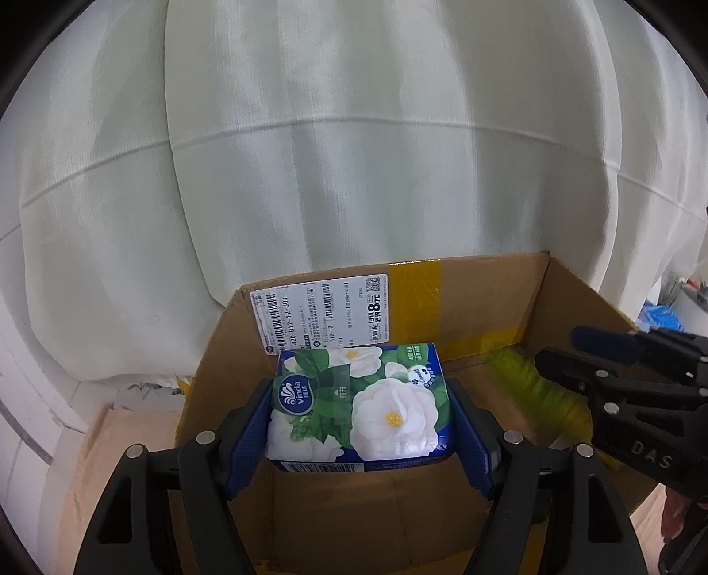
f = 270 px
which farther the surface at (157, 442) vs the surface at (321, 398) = the surface at (157, 442)
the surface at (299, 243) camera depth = 22.2 centimeters
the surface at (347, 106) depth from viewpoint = 16.6 centimeters
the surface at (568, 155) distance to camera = 16.1 centimeters
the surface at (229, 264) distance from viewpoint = 21.4 centimeters
